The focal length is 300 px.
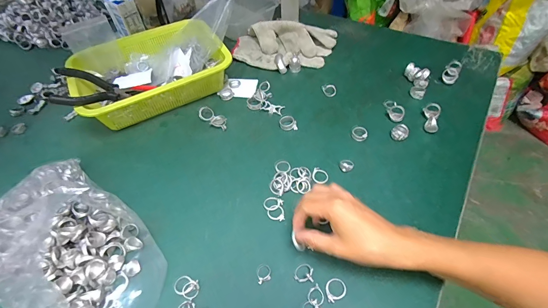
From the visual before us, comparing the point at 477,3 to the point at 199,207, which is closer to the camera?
the point at 199,207

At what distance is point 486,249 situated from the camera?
12.06 inches

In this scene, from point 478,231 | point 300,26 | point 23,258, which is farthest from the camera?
point 478,231

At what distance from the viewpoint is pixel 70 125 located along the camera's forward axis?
0.543 m

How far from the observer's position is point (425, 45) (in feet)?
2.099

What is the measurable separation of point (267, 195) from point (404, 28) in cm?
131.5

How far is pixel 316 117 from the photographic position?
534mm

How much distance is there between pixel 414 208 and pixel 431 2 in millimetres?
1232

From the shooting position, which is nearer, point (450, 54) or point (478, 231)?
point (450, 54)

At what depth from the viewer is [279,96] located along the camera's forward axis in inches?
22.36

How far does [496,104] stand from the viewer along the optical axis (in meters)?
1.463

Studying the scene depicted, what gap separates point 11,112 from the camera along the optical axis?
0.571 meters

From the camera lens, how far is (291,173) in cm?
45.3

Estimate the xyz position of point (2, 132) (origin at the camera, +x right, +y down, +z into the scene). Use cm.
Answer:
(-48.3, -3.7, 53.9)

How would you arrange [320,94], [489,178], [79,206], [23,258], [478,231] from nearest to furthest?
[23,258] → [79,206] → [320,94] → [478,231] → [489,178]

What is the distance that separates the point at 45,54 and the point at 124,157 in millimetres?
405

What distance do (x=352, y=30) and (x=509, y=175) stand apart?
41.21 inches

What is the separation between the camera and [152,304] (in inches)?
14.03

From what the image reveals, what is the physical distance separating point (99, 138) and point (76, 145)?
0.119 feet

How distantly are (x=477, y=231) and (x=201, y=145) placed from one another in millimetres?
1128

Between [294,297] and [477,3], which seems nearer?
[294,297]

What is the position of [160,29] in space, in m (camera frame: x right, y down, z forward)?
(-0.231, -0.254, 0.620)

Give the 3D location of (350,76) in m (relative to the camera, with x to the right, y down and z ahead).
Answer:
(0.150, -0.153, 0.598)
